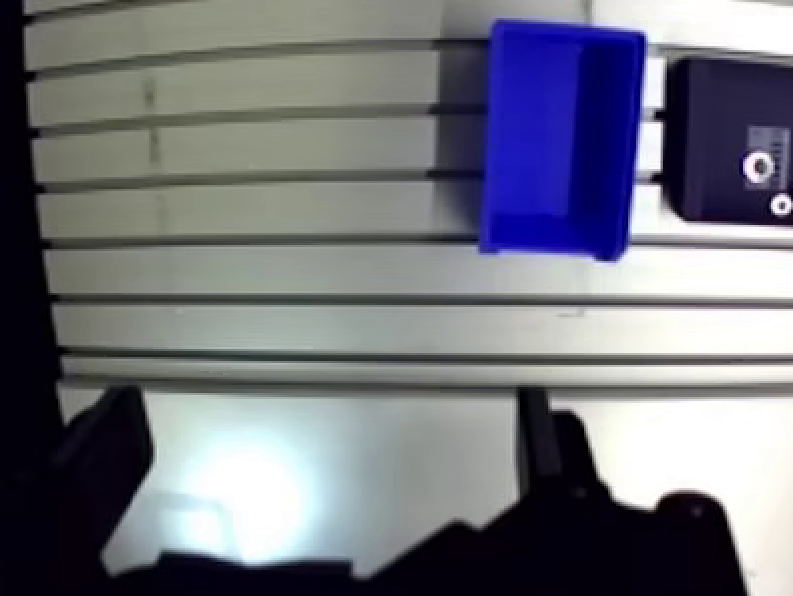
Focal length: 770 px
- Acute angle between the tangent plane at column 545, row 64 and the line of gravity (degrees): 88°
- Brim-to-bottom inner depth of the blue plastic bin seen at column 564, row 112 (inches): 2.8 inches
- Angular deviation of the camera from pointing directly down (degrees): 17°
